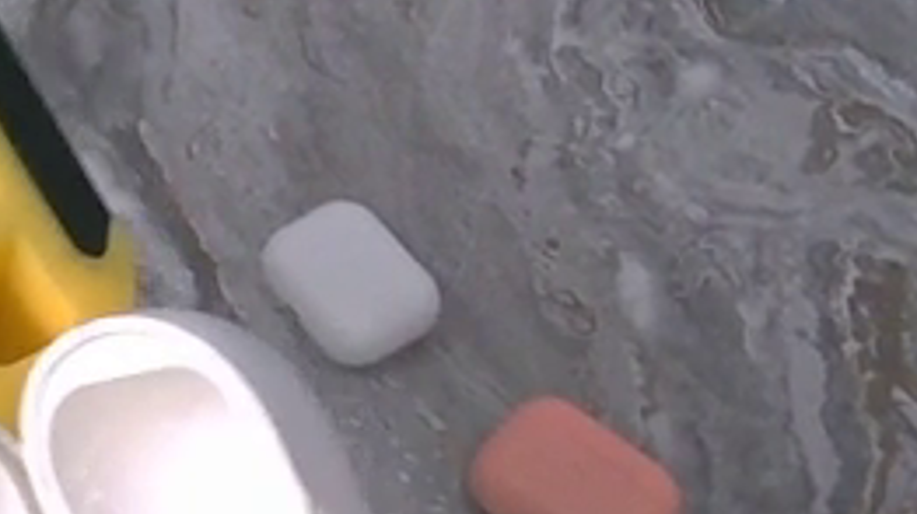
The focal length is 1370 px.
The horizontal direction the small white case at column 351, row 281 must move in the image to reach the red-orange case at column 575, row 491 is right.
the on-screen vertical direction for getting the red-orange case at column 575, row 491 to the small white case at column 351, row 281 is up
